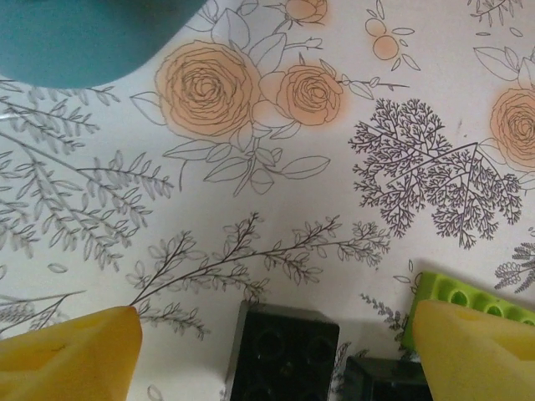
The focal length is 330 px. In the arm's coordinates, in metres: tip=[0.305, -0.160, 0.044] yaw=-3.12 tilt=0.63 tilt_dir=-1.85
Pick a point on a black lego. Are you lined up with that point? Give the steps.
Black lego: at (283, 347)
Where the gripper would land if lowered straight down: (269, 313)
Gap right in the image ≈ 0.004 m
Gap up in the image ≈ -0.010 m
Image right, in the arm's axes = (cos(yaw), sin(yaw)) = (cos(-3.12), sin(-3.12)) = (-1.000, -0.022)
Image up, in the arm's axes = (-sin(yaw), cos(yaw)) = (0.022, -1.000)
Move = gap right × image right + gap up × image up = 0.004 × (-1.000, -0.022) + (-0.010) × (0.022, -1.000) = (-0.004, 0.010) m
Goal = tip + move = (0.305, -0.160) + (-0.004, 0.010) = (0.301, -0.150) m
Distance to move = √((-0.004)² + 0.010²) = 0.011 m
Lined up (within 0.02 m)? 0.011 < 0.02, so yes
